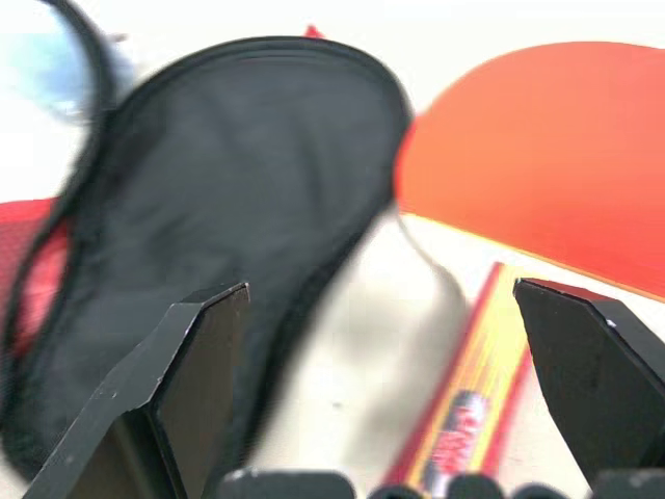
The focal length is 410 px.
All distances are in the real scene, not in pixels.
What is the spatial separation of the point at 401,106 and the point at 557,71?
0.250ft

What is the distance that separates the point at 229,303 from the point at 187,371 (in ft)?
0.075

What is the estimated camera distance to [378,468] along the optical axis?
151 millimetres

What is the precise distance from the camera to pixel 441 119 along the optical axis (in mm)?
196

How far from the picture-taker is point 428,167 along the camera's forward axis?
7.37 inches

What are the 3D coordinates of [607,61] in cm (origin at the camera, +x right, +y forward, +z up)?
(13.4, 19.4, 9.0)

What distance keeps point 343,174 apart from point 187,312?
146 mm

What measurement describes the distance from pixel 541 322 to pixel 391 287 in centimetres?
9.5

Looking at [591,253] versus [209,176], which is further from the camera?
[209,176]

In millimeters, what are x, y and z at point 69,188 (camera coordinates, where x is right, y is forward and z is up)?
(-150, 236, 35)

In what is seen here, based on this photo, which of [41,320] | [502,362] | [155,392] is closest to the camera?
[155,392]

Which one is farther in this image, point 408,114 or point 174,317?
point 408,114

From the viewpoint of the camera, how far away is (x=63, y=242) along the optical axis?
8.86 inches

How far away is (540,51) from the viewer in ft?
0.671

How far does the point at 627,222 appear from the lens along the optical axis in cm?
15.9

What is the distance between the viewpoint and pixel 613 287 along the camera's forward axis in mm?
149

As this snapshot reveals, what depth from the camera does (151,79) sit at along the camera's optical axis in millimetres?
264

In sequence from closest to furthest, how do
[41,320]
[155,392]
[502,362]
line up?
[155,392]
[502,362]
[41,320]

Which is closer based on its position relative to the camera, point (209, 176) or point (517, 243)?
point (517, 243)

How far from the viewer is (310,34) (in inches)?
10.37

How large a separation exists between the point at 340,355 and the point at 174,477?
4.55 inches

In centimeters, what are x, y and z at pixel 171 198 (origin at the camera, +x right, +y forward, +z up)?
(-8.7, 22.9, 2.9)
